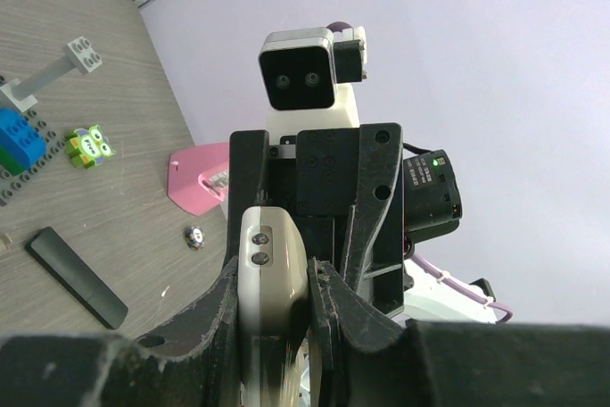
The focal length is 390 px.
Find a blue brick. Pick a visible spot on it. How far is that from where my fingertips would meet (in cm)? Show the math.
Where the fingertips would meet: at (280, 263), depth: about 14.9 cm
Blue brick: at (6, 127), depth: about 40.1 cm
Ahead = object depth - fingertip depth = 40.1 - 14.9 = 25.2 cm
Right of the fingertips: about -29.4 cm
Down from the fingertips: about -11.1 cm
Total distance = sqrt(ahead^2 + right^2 + down^2) = sqrt(25.2^2 + (-29.4)^2 + (-11.1)^2) = 40.3 cm
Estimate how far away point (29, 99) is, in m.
0.448
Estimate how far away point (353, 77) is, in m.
0.222
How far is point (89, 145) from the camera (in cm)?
53.7
